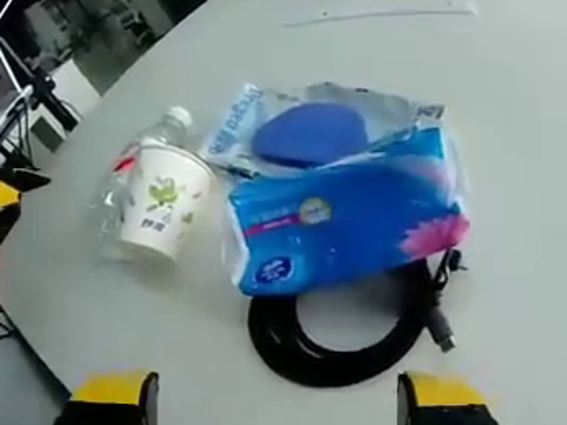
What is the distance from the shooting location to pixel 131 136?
0.462 metres

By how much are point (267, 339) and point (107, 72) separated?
469.8 centimetres

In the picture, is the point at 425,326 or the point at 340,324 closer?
the point at 425,326

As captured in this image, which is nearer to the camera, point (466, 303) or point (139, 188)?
point (466, 303)

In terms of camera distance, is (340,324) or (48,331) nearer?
(340,324)

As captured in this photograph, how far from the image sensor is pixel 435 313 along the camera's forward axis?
157 mm

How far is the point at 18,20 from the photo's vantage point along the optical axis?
3378 millimetres

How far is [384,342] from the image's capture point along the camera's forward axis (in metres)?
0.167

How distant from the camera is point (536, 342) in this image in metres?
0.137

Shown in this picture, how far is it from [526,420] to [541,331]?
0.050 m

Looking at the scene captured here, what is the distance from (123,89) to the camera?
2.118ft

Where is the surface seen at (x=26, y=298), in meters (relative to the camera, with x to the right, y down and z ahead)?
(-0.319, 0.104, 0.331)

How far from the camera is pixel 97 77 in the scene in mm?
3822

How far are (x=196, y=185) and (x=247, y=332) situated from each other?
125 millimetres

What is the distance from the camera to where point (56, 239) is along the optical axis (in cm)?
37.8

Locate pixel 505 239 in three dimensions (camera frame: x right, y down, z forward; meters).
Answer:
(0.137, 0.015, 0.180)

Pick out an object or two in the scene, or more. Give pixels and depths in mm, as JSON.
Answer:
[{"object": "thin white strip", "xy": [379, 17], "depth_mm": 420}, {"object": "cup", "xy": [162, 201], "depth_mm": 248}]

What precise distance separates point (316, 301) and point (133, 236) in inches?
5.42
